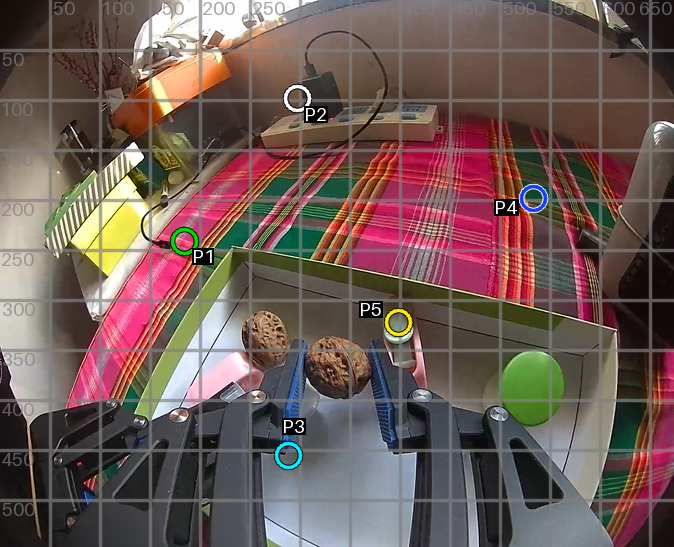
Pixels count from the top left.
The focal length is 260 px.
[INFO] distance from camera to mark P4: 0.172 m
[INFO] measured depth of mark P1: 0.268 m
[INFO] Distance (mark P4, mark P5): 0.181 m
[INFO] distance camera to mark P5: 0.122 m
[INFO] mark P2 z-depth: 0.379 m
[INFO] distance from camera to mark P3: 0.117 m
